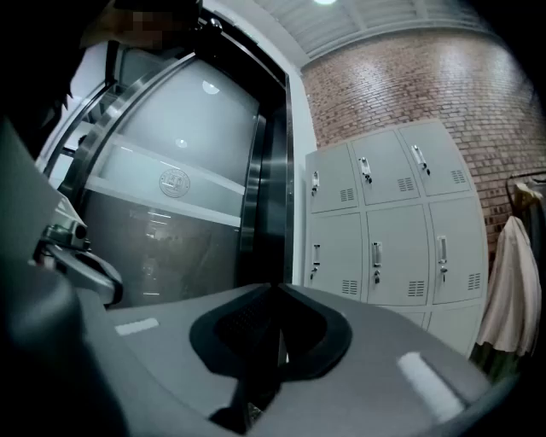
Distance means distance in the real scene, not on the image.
The Euclidean distance from pixel (x=225, y=210) to pixel (x=277, y=232) measures 27.8 cm.
From the lens, pixel (x=284, y=279) is about 54.7 cm away.
Measured from the camera, the farther of pixel (x=201, y=189) and pixel (x=310, y=228) is pixel (x=310, y=228).
From the viewpoint of this photo, pixel (x=225, y=210) is 61.2 cm away.
Seen from the camera, pixel (x=185, y=178) lies at a depth of 47.7 cm.
Judging by eye, pixel (x=384, y=164) is 49.8 cm from the camera.
The image puts pixel (x=277, y=232) at a depth of 62.4 cm.
